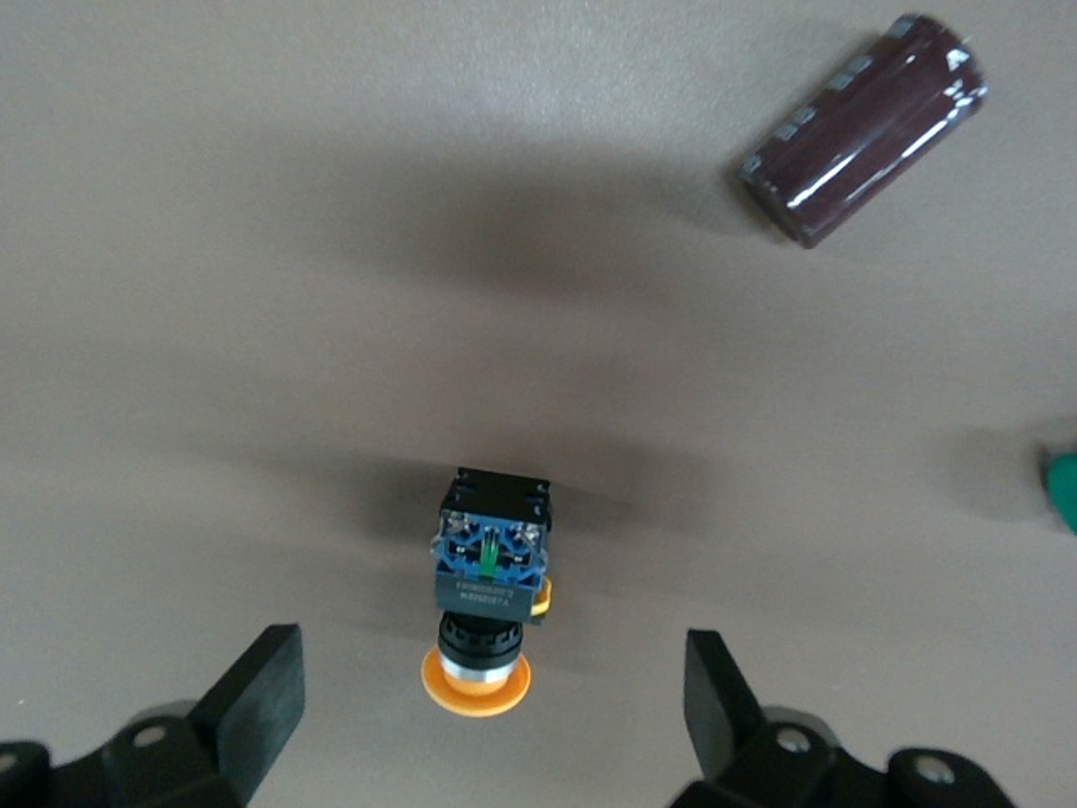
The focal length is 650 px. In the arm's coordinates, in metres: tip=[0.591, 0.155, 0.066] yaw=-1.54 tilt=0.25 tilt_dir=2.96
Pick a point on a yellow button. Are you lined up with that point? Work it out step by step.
Yellow button: at (483, 608)
Where the gripper would land: (514, 547)
Error right in the picture ≈ -0.011 m
Error up in the picture ≈ -0.022 m
Picture right, in the arm's axes = (cos(yaw), sin(yaw)) = (cos(-1.54), sin(-1.54)) = (0.031, -1.000)
Picture up, in the arm's axes = (-sin(yaw), cos(yaw)) = (1.000, 0.031)
Move = error right × picture right + error up × picture up = -0.011 × (0.031, -1.000) + (-0.022) × (1.000, 0.031) = (-0.022, 0.010) m
Target = tip + move = (0.591, 0.155) + (-0.022, 0.010) = (0.569, 0.165) m
Length of the move = √((-0.022)² + 0.010²) = 0.024 m
Lined up (within 0.02 m)? 0.024 ≥ 0.02, so no
